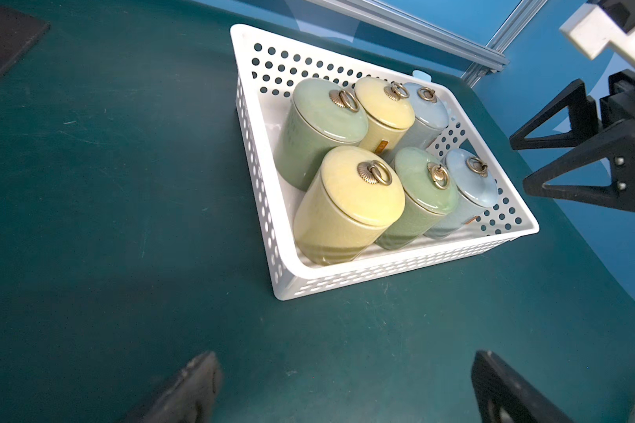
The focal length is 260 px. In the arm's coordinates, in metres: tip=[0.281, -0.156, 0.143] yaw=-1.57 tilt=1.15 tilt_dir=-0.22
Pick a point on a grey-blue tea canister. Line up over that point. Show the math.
Grey-blue tea canister: pixel (471, 176)
Spot straight below the gripper: (268, 387)
Offset right in the picture ≈ 0.165 m
Offset up in the picture ≈ 0.176 m
Picture right, in the arm's axes = (cos(yaw), sin(yaw)) = (cos(-1.57), sin(-1.57)) = (0.001, -1.000)
Picture up, in the arm's axes = (-sin(yaw), cos(yaw)) = (1.000, 0.001)
Move = offset right * picture right + offset up * picture up = 0.165 * (0.001, -1.000) + 0.176 * (1.000, 0.001) = (0.176, -0.165) m
Goal = tip + move = (0.281, -0.156) + (0.176, -0.165) = (0.457, -0.321) m
Length of the move = sqrt(0.176^2 + (-0.165)^2) = 0.241 m
Already lined up (within 0.02 m)? 0.241 >= 0.02, so no
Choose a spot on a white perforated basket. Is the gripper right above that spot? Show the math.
White perforated basket: pixel (277, 61)
Spot straight below the gripper: (268, 387)
Offset right in the picture ≈ -0.052 m, ignoring height (the point only appears right of the landing spot because of the viewpoint)
Offset up in the picture ≈ 0.286 m
Picture right, in the arm's axes = (cos(yaw), sin(yaw)) = (cos(-1.57), sin(-1.57)) = (0.001, -1.000)
Picture up, in the arm's axes = (-sin(yaw), cos(yaw)) = (1.000, 0.001)
Move = offset right * picture right + offset up * picture up = -0.052 * (0.001, -1.000) + 0.286 * (1.000, 0.001) = (0.286, 0.052) m
Goal = tip + move = (0.281, -0.156) + (0.286, 0.052) = (0.567, -0.104) m
Length of the move = sqrt(0.286^2 + 0.052^2) = 0.291 m
Lined up (within 0.02 m)? 0.291 >= 0.02, so no
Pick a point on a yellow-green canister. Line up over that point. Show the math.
Yellow-green canister: pixel (353, 201)
Spot straight below the gripper: (268, 387)
Offset right in the picture ≈ 0.026 m
Offset up in the picture ≈ 0.104 m
Picture right, in the arm's axes = (cos(yaw), sin(yaw)) = (cos(-1.57), sin(-1.57)) = (0.001, -1.000)
Picture up, in the arm's axes = (-sin(yaw), cos(yaw)) = (1.000, 0.001)
Move = offset right * picture right + offset up * picture up = 0.026 * (0.001, -1.000) + 0.104 * (1.000, 0.001) = (0.104, -0.026) m
Goal = tip + move = (0.281, -0.156) + (0.104, -0.026) = (0.385, -0.182) m
Length of the move = sqrt(0.104^2 + (-0.026)^2) = 0.107 m
Already lined up (within 0.02 m)? 0.107 >= 0.02, so no
